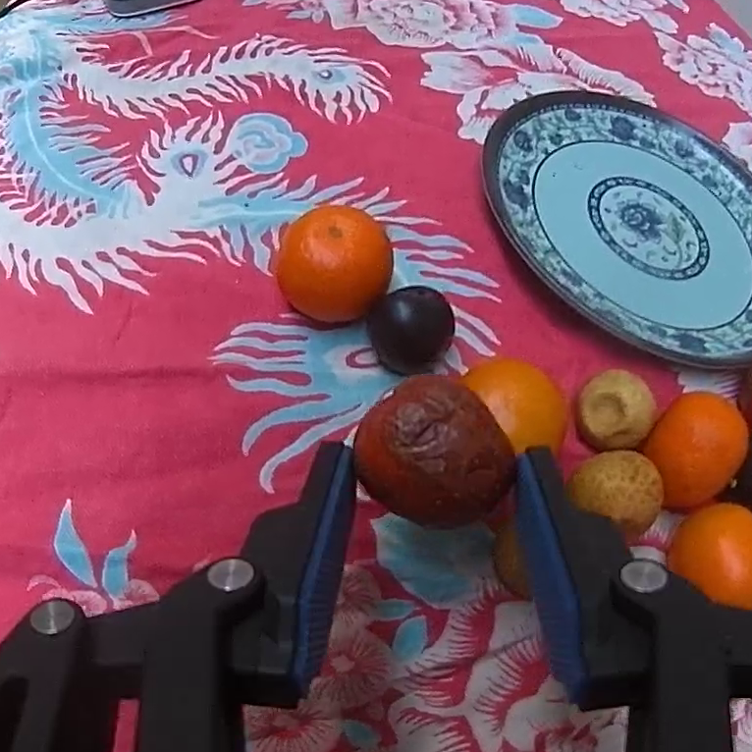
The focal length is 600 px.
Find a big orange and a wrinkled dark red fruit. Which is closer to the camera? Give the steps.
Big orange: pixel (516, 391), depth ~ 14.8 cm
Wrinkled dark red fruit: pixel (435, 457), depth ~ 10.9 cm
Comparison: 10.9 < 14.8
Answer: wrinkled dark red fruit
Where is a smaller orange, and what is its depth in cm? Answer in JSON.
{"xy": [725, 551], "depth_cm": 13.4}
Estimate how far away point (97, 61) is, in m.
0.238
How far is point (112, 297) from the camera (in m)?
0.171
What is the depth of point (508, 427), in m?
0.143
